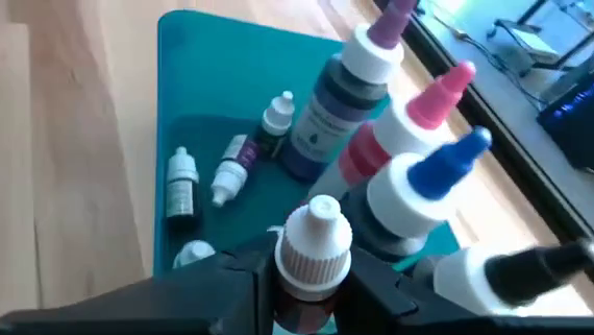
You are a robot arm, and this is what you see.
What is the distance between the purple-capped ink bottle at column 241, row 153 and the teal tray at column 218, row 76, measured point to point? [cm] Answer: about 5.1 centimetres
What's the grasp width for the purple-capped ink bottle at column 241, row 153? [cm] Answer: about 1.6 centimetres
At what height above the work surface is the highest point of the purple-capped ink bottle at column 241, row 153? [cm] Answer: about 2.0 centimetres
